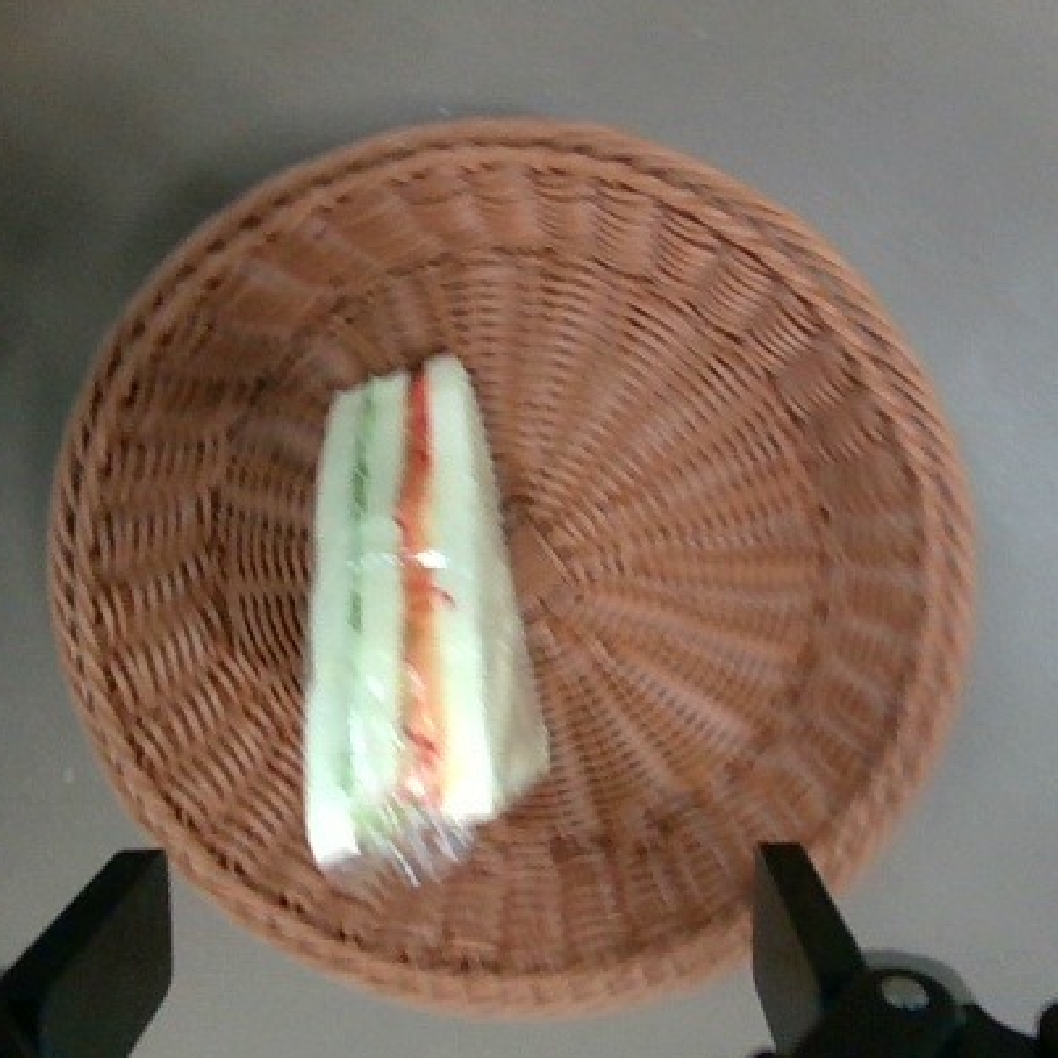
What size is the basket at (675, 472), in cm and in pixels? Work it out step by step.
Real span: about 29.2 cm
Edge pixels: (51, 567), (972, 567)
Span in pixels = 972 - 51 = 921 px
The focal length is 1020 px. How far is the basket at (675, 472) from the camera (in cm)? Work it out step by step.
Depth = focal length * real span / span in pixels = 1020 * 29.2 / 921 = 32.3 cm
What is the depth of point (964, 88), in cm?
34.7
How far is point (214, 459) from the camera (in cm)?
35.6
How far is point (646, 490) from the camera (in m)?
0.35
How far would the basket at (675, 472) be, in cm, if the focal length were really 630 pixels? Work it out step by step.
Depth = focal length * real span / span in pixels = 630 * 29.2 / 921 = 20.0 cm
